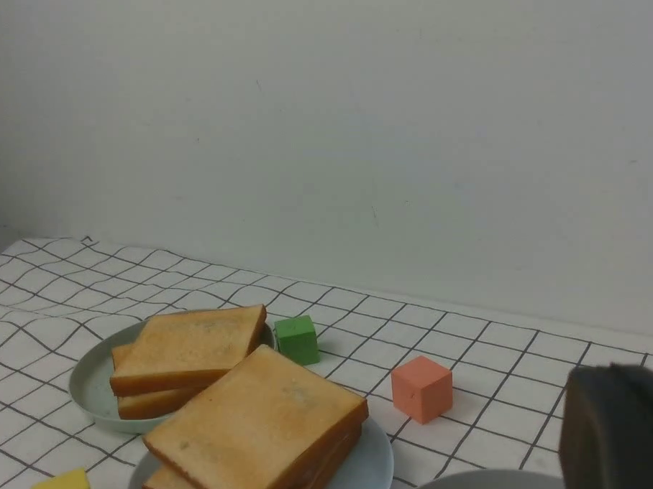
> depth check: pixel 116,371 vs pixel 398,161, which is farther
Probably pixel 398,161.
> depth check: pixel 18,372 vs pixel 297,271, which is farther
Probably pixel 297,271.
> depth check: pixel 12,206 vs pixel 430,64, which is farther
Probably pixel 12,206.
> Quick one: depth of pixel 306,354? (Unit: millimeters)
It's 610 millimeters away.
